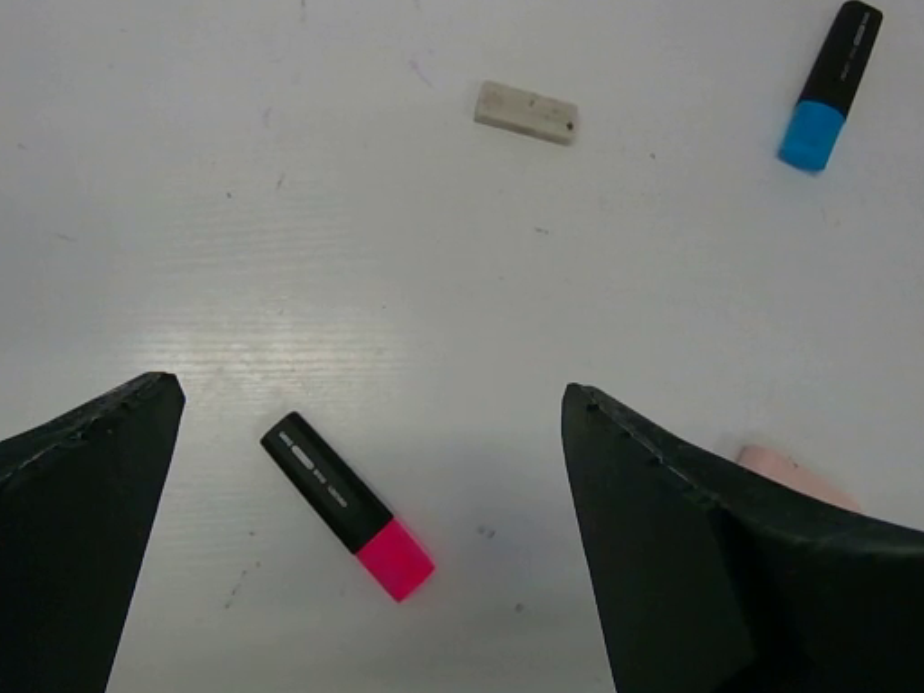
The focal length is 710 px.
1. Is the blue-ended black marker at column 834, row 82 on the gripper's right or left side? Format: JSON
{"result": "right"}
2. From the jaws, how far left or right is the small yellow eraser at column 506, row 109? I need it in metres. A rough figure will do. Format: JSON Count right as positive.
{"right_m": 0.06}
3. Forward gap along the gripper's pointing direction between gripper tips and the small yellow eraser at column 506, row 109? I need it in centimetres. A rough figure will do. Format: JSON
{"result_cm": 25}
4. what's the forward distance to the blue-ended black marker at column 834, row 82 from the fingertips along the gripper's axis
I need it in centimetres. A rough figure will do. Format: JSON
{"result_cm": 26}
